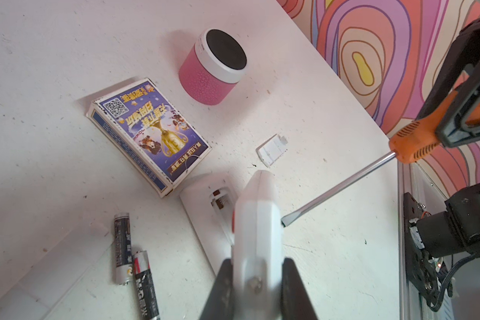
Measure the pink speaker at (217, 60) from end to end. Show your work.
Physical size: about 7.8 cm
Opposite edges: (193, 97), (233, 38)
Size in pixels = sqrt((233 - 193)^2 + (97 - 38)^2) = 71 px
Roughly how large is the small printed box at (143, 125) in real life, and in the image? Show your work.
Physical size: about 8.8 cm
Opposite edges: (113, 92), (187, 173)
Size in pixels = sqrt((187 - 113)^2 + (173 - 92)^2) = 110 px
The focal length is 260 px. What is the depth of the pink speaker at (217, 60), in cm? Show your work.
Distance = focal length * physical size / size in pixels = 260 * 7.8 / 71 = 28.6 cm
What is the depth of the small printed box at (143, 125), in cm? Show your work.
Distance = focal length * physical size / size in pixels = 260 * 8.8 / 110 = 20.8 cm
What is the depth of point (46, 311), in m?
0.141
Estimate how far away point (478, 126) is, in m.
0.163
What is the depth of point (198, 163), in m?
0.231
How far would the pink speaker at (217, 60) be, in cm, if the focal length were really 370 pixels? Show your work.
Distance = focal length * physical size / size in pixels = 370 * 7.8 / 71 = 40.6 cm
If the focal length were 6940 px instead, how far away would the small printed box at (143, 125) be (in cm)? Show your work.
Distance = focal length * physical size / size in pixels = 6940 * 8.8 / 110 = 555.2 cm
